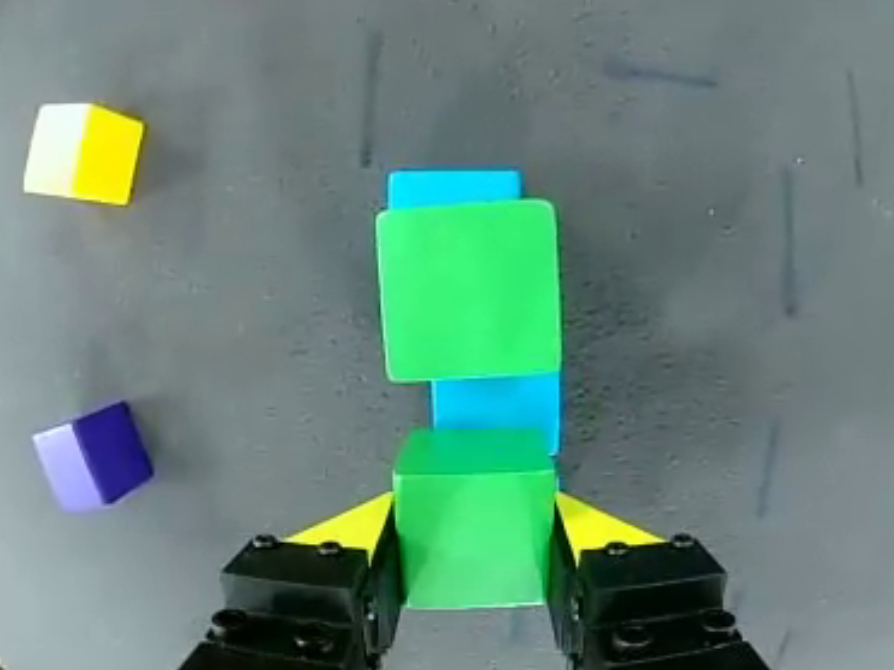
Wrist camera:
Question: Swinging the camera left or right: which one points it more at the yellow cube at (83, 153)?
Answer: Left.

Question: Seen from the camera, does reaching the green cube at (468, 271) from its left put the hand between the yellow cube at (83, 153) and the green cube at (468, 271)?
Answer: Yes.

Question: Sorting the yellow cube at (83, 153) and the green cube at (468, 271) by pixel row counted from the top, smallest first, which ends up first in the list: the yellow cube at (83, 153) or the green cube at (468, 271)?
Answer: The yellow cube.

